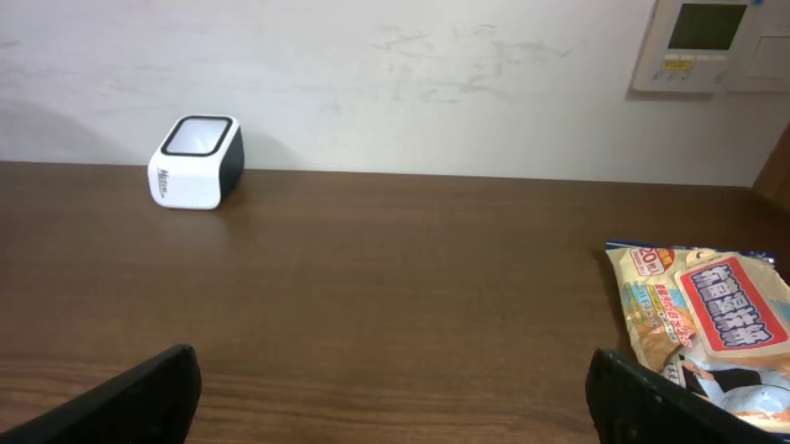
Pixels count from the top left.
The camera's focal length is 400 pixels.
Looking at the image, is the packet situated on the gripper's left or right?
Right.

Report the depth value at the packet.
About 32.0 cm.

